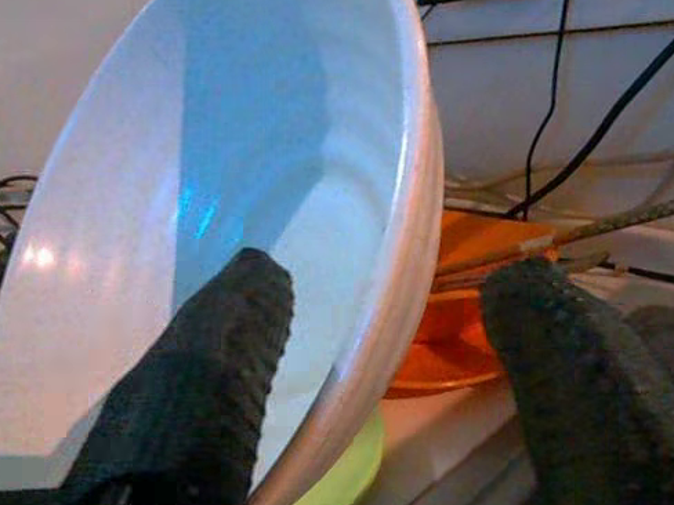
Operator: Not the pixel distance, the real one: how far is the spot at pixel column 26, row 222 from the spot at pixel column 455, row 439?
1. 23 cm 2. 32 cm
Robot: 1. 23 cm
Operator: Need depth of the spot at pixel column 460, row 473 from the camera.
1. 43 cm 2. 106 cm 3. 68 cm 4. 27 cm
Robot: 4. 27 cm
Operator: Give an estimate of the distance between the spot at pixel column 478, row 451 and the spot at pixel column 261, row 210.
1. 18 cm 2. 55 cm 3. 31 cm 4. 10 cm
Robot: 1. 18 cm
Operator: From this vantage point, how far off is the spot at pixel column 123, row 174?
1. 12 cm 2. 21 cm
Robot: 2. 21 cm
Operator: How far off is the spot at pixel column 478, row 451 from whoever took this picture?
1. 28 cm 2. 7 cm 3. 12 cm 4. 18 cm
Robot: 1. 28 cm
